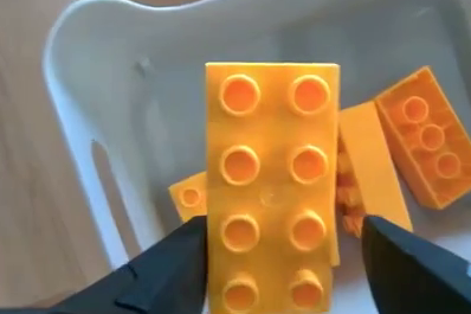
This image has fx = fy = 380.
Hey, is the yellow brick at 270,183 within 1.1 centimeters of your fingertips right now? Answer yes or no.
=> No
